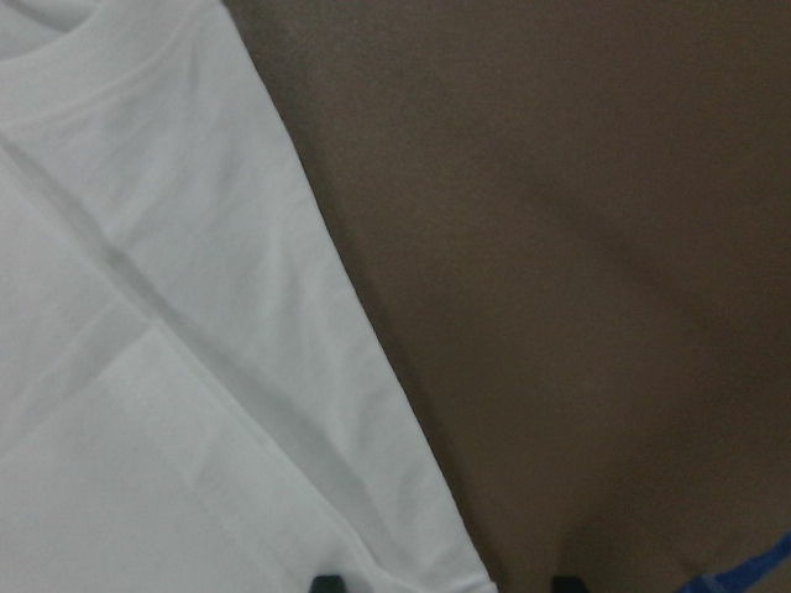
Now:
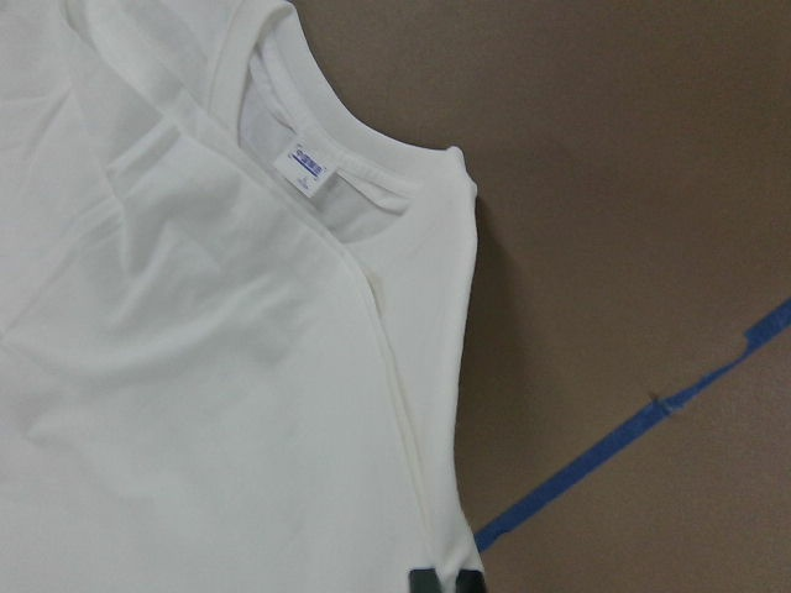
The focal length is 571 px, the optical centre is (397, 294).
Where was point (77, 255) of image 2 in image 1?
out of view
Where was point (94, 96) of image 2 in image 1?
out of view
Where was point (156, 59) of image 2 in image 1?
out of view
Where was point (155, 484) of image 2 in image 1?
out of view
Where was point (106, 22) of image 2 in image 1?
out of view
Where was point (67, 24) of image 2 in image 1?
out of view
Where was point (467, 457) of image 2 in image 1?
out of view
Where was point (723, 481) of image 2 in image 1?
out of view
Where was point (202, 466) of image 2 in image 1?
out of view
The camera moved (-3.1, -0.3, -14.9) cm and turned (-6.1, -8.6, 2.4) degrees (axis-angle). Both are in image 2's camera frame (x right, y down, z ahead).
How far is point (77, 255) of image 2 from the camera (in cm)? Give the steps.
Same point in image 1: out of view, so can't triangulate
Depth by eye ≈ 36.3 cm
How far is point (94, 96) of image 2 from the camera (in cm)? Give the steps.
Same point in image 1: out of view, so can't triangulate
Depth by eye ≈ 35.7 cm
